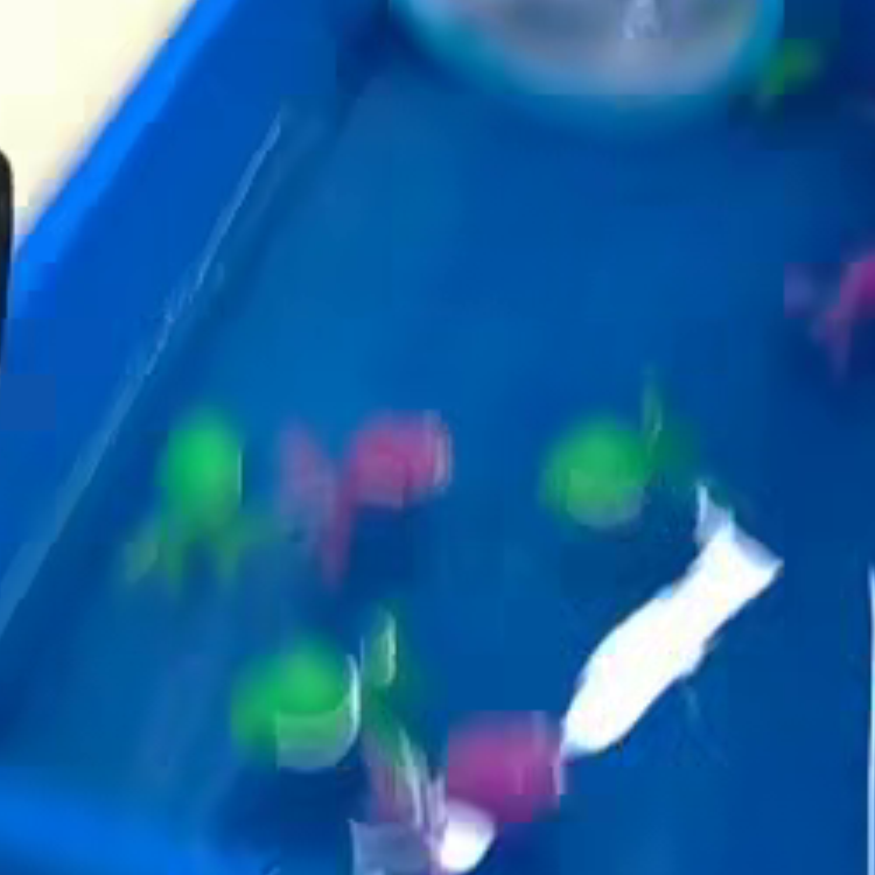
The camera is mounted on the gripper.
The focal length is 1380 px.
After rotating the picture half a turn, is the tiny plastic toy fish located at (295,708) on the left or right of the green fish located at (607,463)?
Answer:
right
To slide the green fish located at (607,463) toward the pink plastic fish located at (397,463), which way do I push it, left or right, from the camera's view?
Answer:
left
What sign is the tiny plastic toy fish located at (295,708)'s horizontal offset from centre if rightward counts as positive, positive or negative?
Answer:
negative
